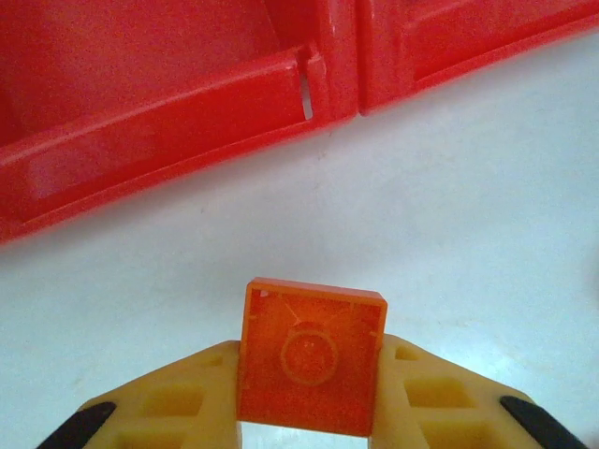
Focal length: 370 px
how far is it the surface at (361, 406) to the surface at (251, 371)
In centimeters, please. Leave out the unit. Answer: 2.5
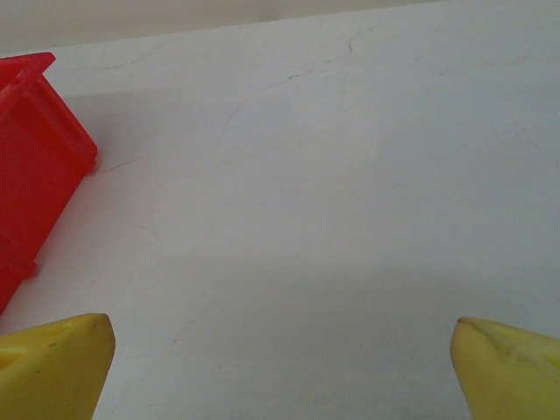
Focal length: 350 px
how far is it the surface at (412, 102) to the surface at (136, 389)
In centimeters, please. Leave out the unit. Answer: 25.4
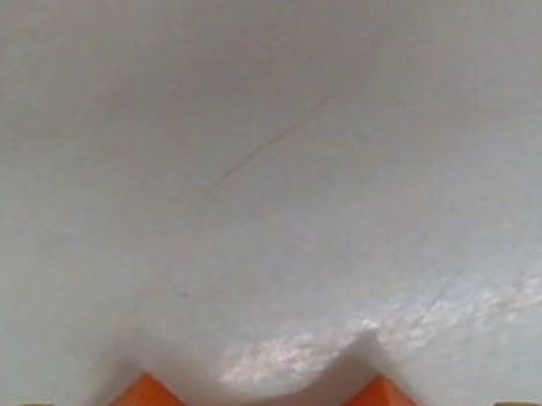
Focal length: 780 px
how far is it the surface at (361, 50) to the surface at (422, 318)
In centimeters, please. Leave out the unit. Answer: 5.2
